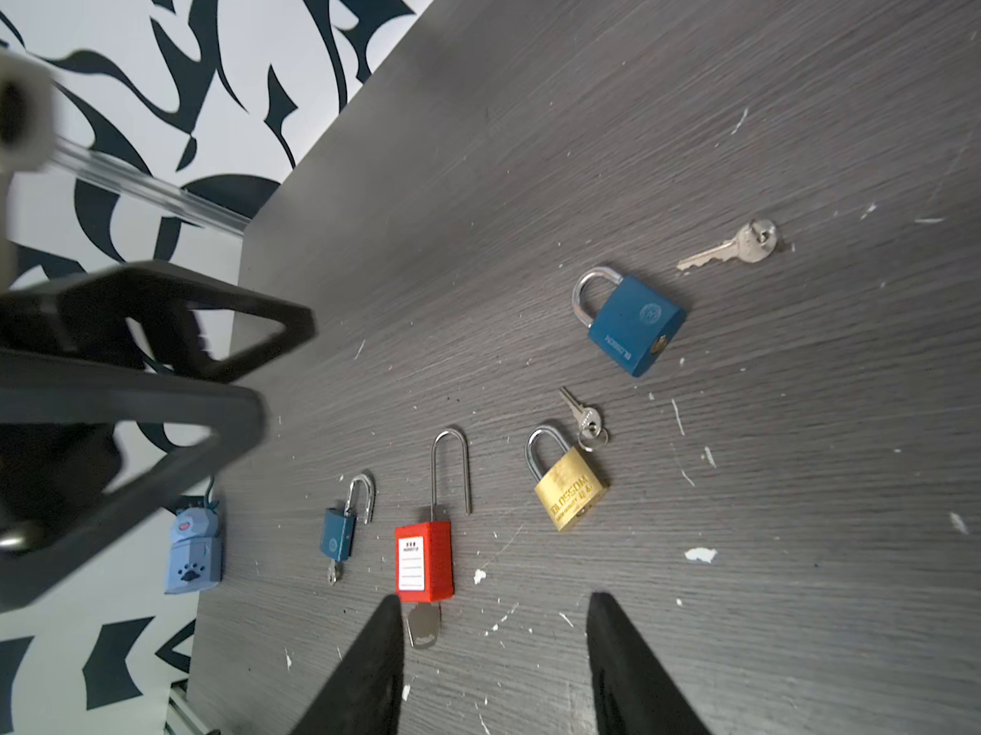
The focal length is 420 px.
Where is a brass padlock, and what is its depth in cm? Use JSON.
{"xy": [568, 491], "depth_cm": 22.0}
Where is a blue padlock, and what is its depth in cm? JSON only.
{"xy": [634, 325], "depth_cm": 20.6}
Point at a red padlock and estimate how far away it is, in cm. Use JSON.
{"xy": [422, 540], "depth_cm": 27.6}
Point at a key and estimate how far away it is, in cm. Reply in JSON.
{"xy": [756, 239], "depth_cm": 18.7}
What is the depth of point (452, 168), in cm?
36.1
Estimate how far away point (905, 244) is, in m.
0.15
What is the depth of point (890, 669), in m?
0.14
